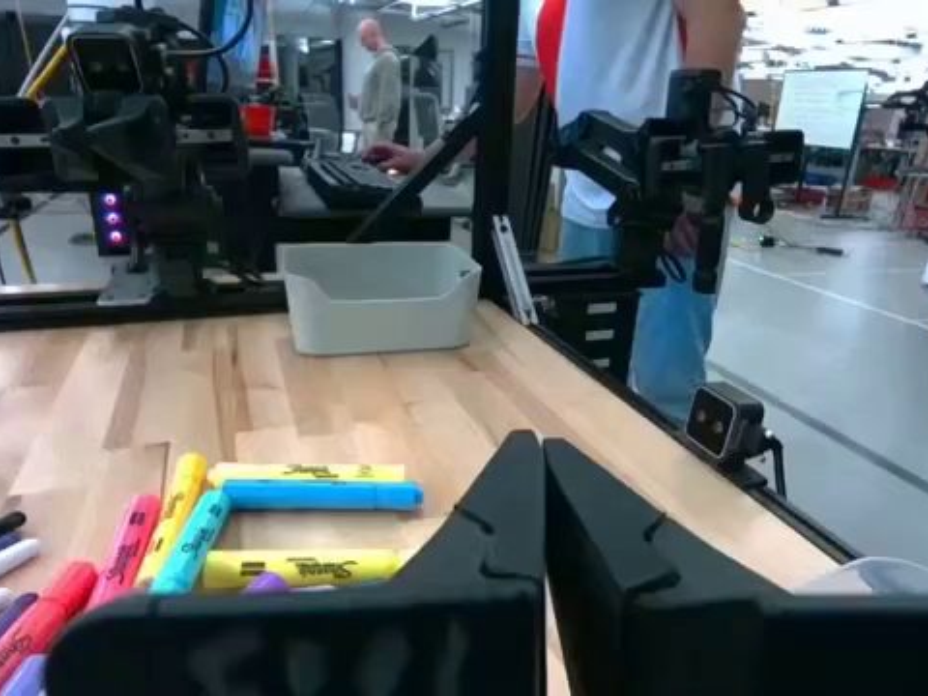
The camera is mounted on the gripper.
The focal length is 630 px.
Tell me the along-axis distance from the gripper's tips to the yellow marker at (306,569).
A. 21.8 centimeters
B. 39.6 centimeters
C. 12.0 centimeters
Answer:
C
Is the yellow marker at (306,569) positioned to the left or right of the gripper in this frame?
A. right
B. left
Answer:
B
